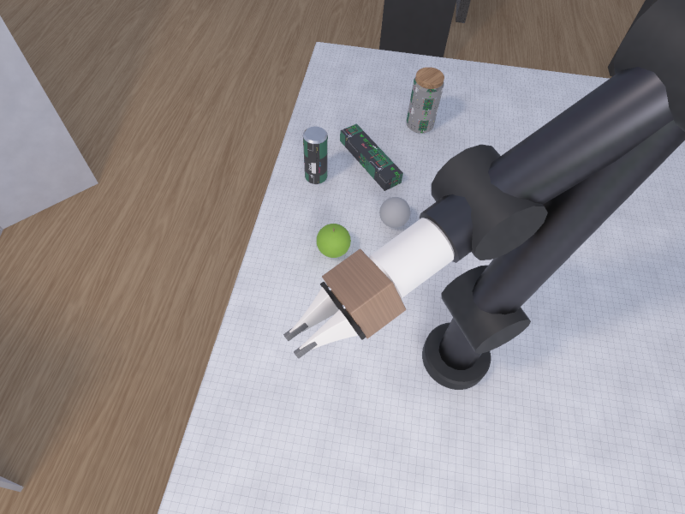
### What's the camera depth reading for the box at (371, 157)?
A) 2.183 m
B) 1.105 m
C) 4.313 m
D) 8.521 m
B

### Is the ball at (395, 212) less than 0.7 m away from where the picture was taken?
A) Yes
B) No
B

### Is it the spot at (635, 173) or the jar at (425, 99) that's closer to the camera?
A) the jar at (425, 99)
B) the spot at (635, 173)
B

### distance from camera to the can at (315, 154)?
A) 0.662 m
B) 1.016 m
B

